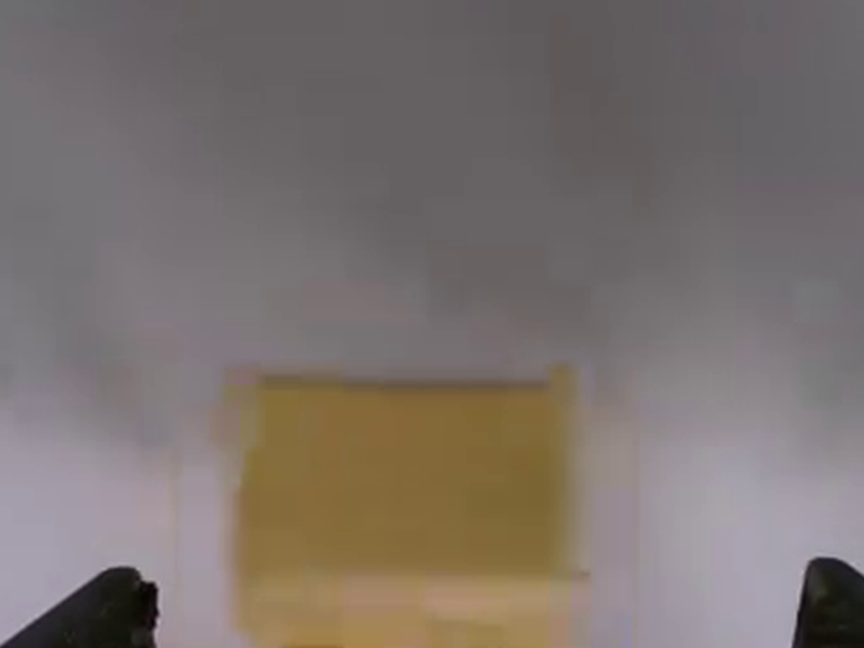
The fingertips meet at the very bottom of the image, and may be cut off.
Prompt: Say how far the tool tip is from the yellow block at (401, 489).
A. 27 millimeters B. 15 millimeters
Response: B

